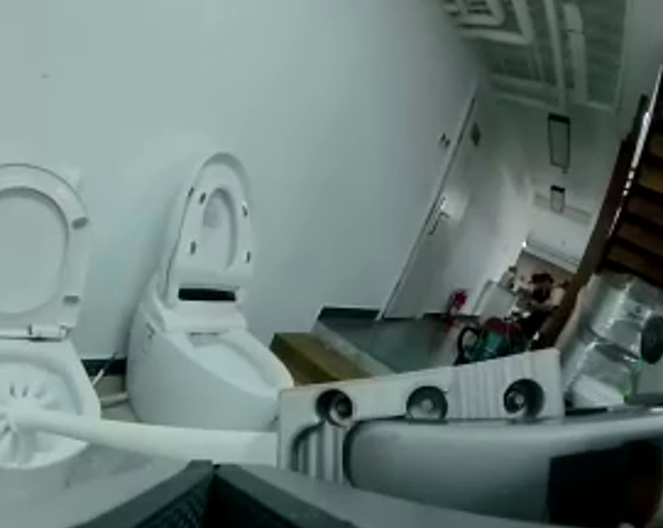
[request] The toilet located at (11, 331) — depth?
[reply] 0.63 m
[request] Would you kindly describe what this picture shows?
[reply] A tilted indoor view shows white toilets with raised lids against a pale wall, with a door, a staircase and some clutter in the background and pale equipment across the foreground.
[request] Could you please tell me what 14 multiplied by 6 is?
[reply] 14 multiplied by 6 is 84.
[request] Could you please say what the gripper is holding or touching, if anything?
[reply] Nothing that can be clearly seen.
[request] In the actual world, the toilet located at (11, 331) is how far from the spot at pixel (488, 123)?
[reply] 3.91 m
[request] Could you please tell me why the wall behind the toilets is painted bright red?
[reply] It's not red; it's pale, whitish.
